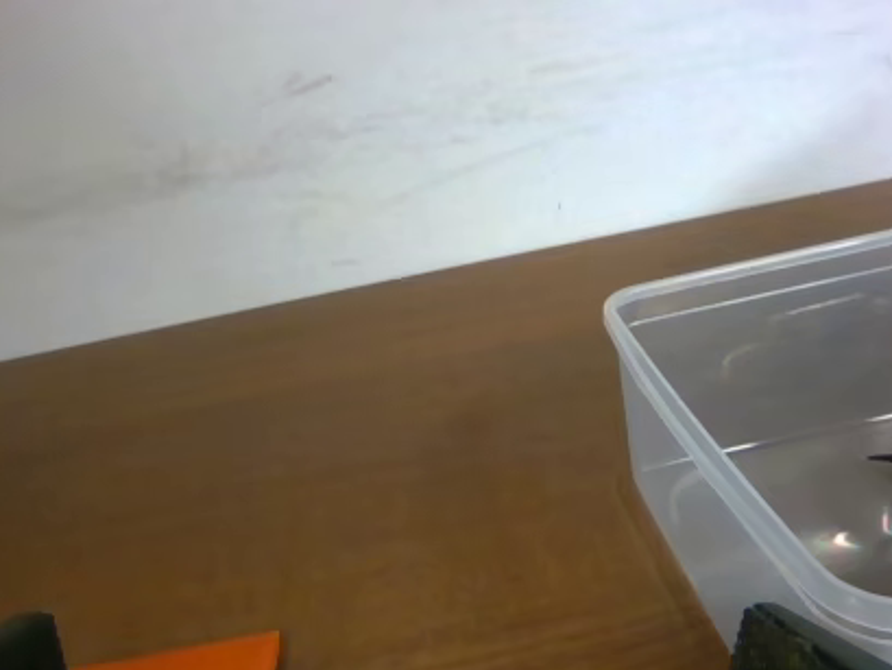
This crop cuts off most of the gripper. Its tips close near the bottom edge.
Aligning the TCP with the container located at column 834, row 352 requires a shift to the right.
In the gripper's forward direction, the gap from the tips to the container measures 23.4 centimeters.
